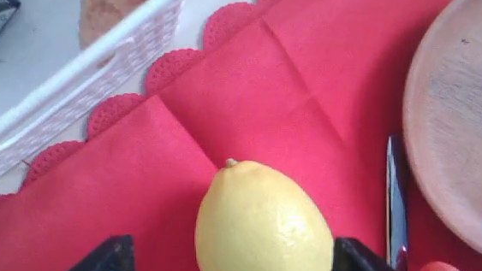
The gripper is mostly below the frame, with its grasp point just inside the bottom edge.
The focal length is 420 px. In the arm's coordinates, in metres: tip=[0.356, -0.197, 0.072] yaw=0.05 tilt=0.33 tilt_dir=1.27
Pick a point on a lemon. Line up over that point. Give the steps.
Lemon: at (264, 238)
Going straight down, the gripper lands at: (224, 233)
Gap right in the picture ~ 0.014 m
Gap up in the picture ~ -0.001 m
Picture right, in the arm's axes = (cos(yaw), sin(yaw)) = (cos(0.05), sin(0.05)) = (0.999, 0.050)
Picture up, in the arm's axes = (-sin(yaw), cos(yaw)) = (-0.050, 0.999)
Move = gap right * picture right + gap up * picture up = 0.014 * (0.999, 0.050) + (-0.001) * (-0.050, 0.999) = (0.014, 0.000) m
Target = tip + move = (0.356, -0.197) + (0.014, 0.000) = (0.370, -0.197) m
Distance to move = sqrt(0.014**2 + 0.000**2) = 0.014 m
Lined up before the move (within 0.02 m)? 0.014 < 0.02, so yes
